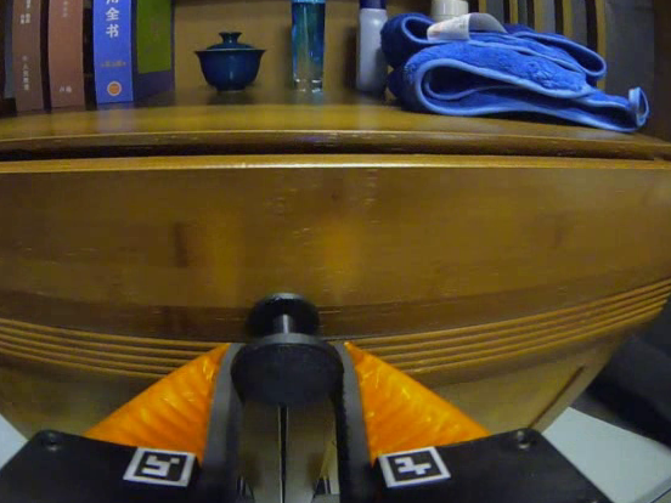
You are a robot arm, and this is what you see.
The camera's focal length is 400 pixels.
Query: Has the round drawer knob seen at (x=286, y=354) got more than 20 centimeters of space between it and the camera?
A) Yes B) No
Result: B)
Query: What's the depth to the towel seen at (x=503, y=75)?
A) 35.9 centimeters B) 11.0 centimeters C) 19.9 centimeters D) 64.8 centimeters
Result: C)
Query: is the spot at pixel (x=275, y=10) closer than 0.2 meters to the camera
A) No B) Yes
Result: A)
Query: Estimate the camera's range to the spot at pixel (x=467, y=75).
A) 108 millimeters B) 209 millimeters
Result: B)
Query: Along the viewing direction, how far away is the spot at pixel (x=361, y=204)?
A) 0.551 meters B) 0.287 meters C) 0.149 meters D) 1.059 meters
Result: C)
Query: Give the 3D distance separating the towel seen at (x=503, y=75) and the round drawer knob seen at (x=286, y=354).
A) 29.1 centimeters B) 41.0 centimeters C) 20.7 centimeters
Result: C)
